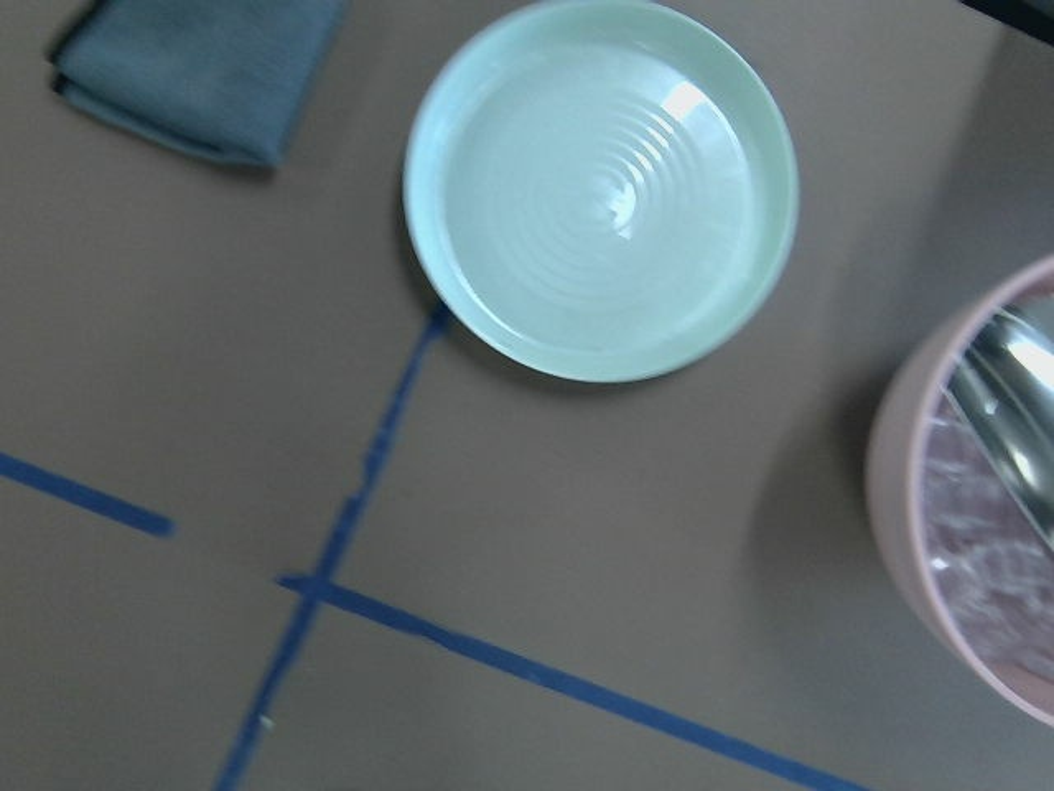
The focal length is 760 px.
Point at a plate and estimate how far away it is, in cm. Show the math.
Position in the image: (601, 173)
Opposite edges: (404, 191), (796, 191)
Size in the image = 796 - 404 = 392 px
Physical size ≈ 19.3 cm
Distance from the camera = focal length × physical size / size in the image = 760 × 19.3 / 392 = 37.4 cm
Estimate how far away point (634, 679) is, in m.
0.371
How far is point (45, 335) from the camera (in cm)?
35.3
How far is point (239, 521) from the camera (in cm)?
35.7
